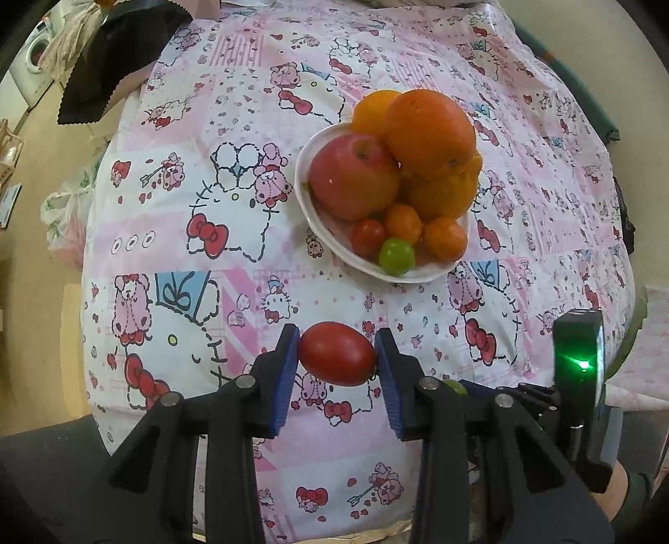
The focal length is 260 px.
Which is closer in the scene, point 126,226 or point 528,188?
point 126,226

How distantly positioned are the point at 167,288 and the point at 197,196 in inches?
3.65

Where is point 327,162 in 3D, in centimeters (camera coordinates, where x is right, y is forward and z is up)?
(-0.7, 20.1, 8.7)

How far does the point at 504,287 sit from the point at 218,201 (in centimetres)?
33.8

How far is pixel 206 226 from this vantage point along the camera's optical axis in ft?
0.68

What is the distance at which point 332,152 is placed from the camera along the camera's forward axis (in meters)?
0.20

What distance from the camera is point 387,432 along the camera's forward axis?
0.619 ft

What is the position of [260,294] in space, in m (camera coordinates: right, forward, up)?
(-0.062, 0.203, -0.022)

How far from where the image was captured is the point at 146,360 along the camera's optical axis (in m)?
0.16

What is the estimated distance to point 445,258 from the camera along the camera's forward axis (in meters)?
0.22

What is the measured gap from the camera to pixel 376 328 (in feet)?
0.74

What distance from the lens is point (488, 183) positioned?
12.73 inches

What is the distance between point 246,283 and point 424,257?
0.16m

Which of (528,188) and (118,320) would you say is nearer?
(118,320)

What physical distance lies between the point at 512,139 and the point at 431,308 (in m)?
0.41

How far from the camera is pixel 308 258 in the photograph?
0.739ft

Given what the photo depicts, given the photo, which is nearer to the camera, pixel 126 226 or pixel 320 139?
pixel 126 226
